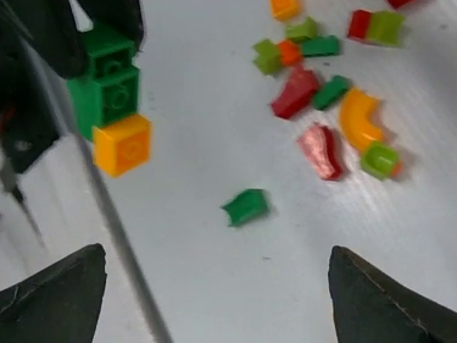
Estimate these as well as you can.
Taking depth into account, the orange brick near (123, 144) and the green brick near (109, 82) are 0.8 inches apart.
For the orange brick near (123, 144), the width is 0.7 inches.
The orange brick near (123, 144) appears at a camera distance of 5.9 inches.
